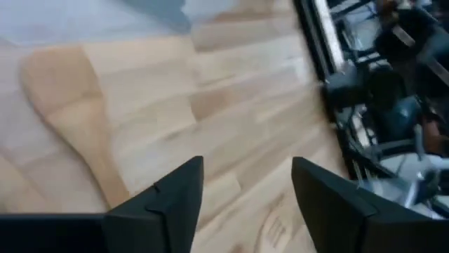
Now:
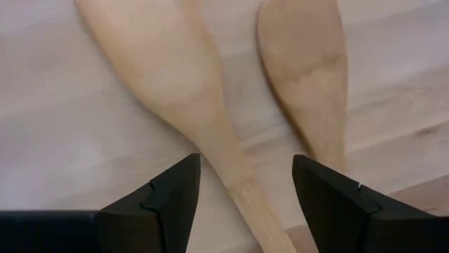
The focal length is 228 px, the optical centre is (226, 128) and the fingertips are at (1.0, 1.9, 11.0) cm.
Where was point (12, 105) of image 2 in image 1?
out of view
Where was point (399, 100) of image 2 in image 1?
[146, 118]
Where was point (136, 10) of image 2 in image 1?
out of view
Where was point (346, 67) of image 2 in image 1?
[102, 100]
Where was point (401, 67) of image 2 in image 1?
[144, 97]
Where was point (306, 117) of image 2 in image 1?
[75, 136]
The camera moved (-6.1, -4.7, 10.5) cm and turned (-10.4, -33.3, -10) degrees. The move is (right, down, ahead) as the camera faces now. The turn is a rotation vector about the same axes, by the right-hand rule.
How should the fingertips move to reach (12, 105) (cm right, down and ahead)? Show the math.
Same point in image 1: out of view, so can't triangulate
Estimated depth ≈ 14.8 cm
Right of the camera ≈ -14.0 cm
Down from the camera ≈ -1.6 cm
From the fingertips = (right, down, depth) − fingertips = (-14.0, -1.6, 14.8) − (1.0, 1.9, 11.0) = (-15.0, -3.5, 3.8) cm
Between the fingers? no
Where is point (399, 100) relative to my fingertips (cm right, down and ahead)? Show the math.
Same point in image 1: (146, 118)
Lens distortion: small
With the camera's turn undone = (146, 118) rotated by (10.4, 33.3, 10) degrees = (289, 73)
Parallax in x = 289 − 399 = -110 px
Pixels from centre = 289 − 226 = 63 px
Depth = (focal length × move right − pixels from centre × move ahead) / parallax = (228 × (-6.1) − 63 × 10.5) / (-110) = (-1390.8 − 661.5) / (-110) = -2052.3 / (-110) = 18.7 cm
Right of the camera ≈ 14.4 cm
Down from the camera ≈ -2.4 cm
From the fingertips = (right, down, depth) − fingertips = (14.4, -2.4, 18.7) − (1.0, 1.9, 11.0) = (13.4, -4.3, 7.7) cm
Between the fingers? no
